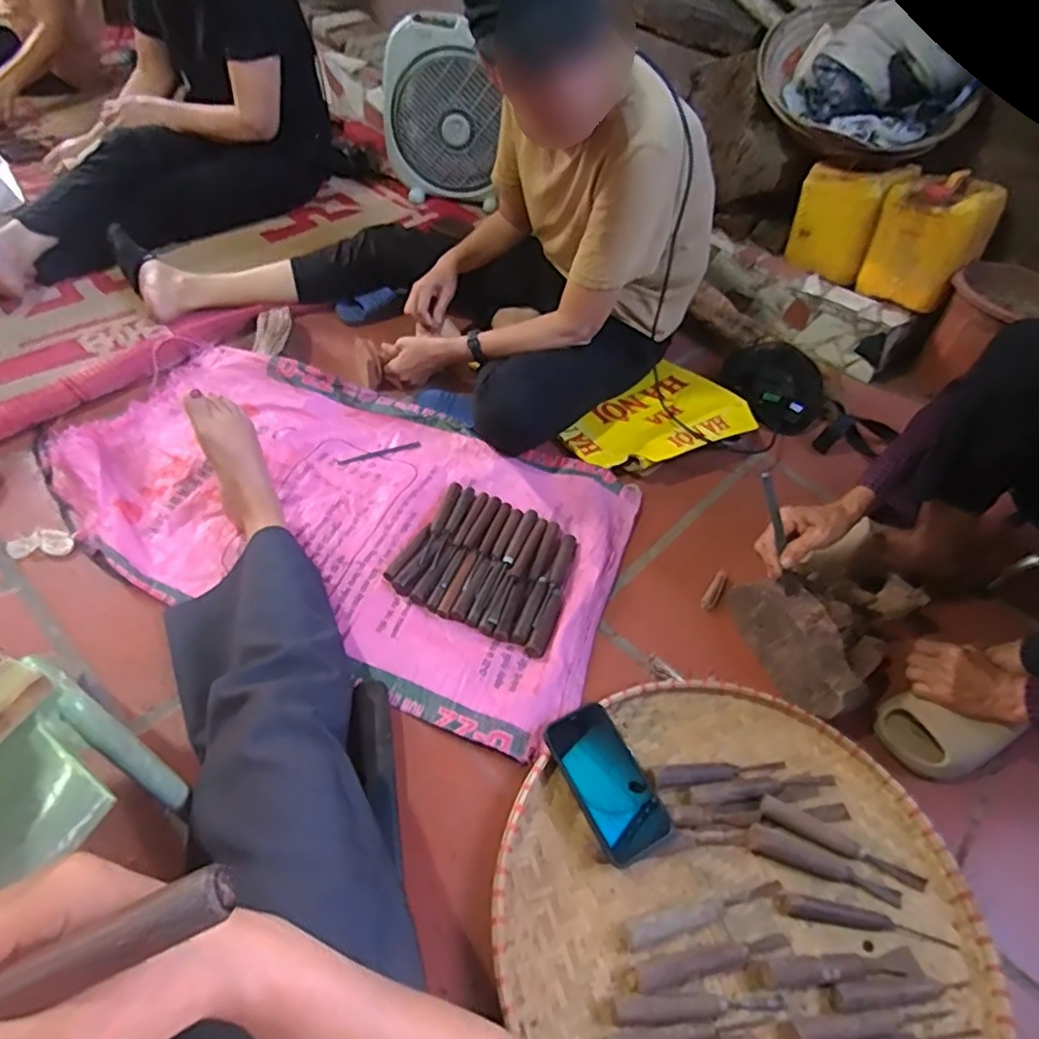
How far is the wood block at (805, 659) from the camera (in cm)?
81.2
